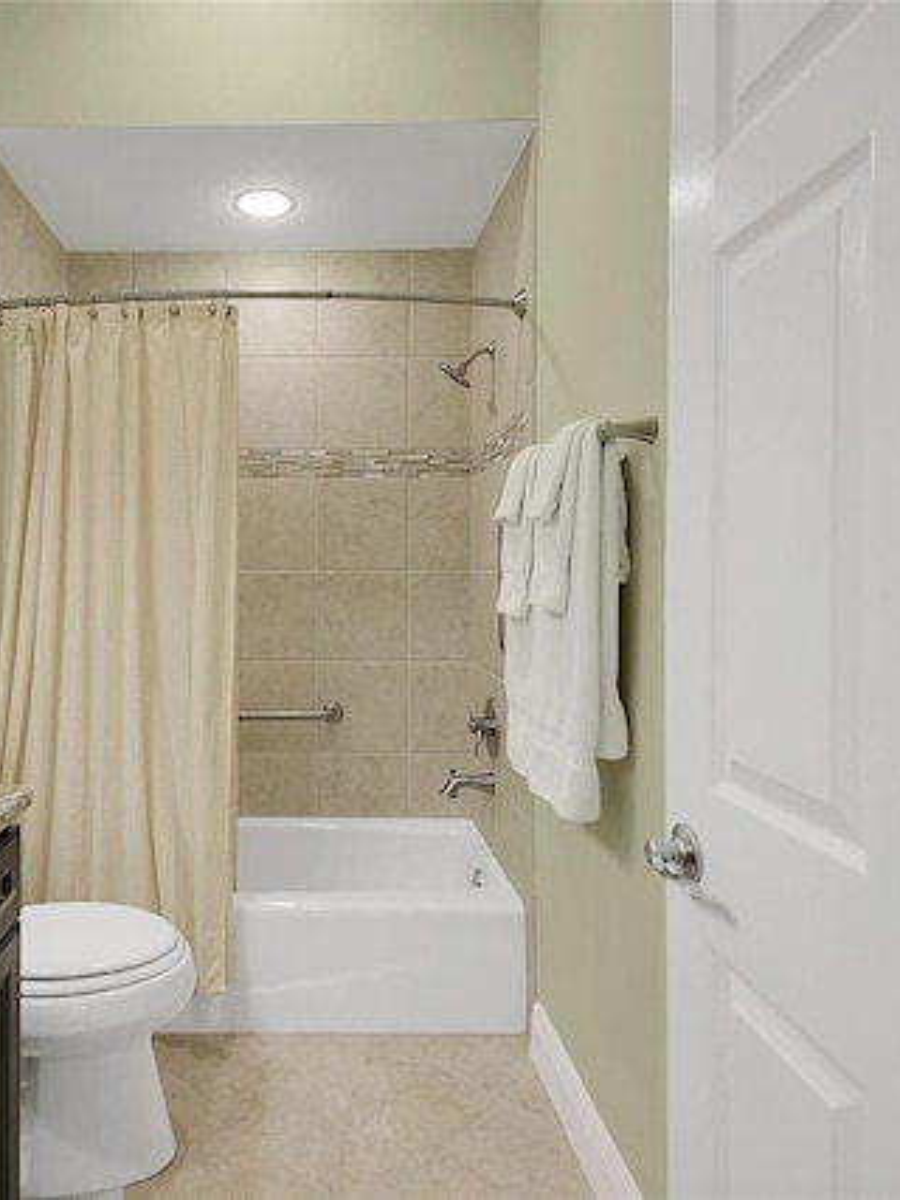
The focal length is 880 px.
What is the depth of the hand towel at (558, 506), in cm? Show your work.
Edges: (576, 421), (541, 611)
True size ≈ 36.4 cm
Apparent size = √((576 - 541)² + (611 - 421)²) = 193 px
Depth = focal length · true size / apparent size = 880 · 36.4 / 193 = 166.0 cm
